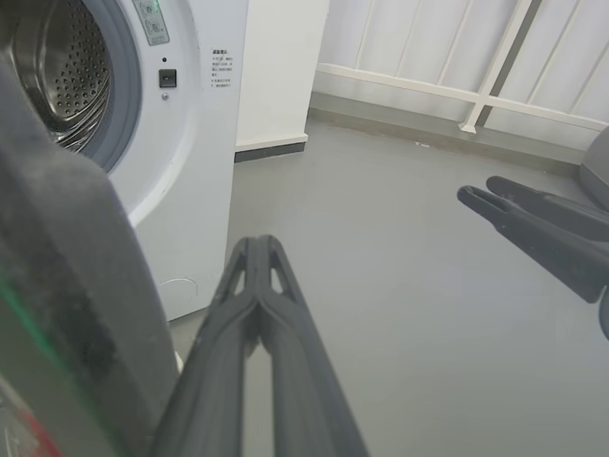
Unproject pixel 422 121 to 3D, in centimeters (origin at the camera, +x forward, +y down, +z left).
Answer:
(185.7, -54.5, -59.5)

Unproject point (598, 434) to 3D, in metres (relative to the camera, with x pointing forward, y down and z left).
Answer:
(0.704, 0.394, -0.563)

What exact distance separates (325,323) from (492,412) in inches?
13.87

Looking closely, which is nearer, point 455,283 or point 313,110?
point 455,283

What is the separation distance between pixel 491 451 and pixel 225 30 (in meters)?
0.78

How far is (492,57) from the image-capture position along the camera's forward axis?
1.69 metres

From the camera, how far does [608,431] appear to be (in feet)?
2.34

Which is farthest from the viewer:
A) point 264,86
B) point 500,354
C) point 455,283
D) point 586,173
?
point 586,173

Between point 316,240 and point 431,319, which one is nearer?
point 431,319

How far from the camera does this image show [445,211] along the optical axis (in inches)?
50.59

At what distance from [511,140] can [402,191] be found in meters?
0.89

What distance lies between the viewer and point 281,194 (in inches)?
45.87

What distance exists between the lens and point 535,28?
1.57 metres

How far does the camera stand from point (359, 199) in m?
1.24

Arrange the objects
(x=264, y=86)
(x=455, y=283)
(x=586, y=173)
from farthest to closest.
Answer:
1. (x=586, y=173)
2. (x=264, y=86)
3. (x=455, y=283)

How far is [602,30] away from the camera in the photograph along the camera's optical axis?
60.11 inches

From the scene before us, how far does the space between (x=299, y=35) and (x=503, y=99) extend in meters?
1.16

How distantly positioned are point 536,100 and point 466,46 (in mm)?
430

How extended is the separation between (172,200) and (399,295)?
0.61 m

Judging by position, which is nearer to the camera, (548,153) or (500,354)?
(500,354)

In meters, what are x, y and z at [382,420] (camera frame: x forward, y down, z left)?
(0.642, 0.338, -0.136)

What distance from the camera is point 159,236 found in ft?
1.75

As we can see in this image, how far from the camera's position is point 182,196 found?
518 millimetres
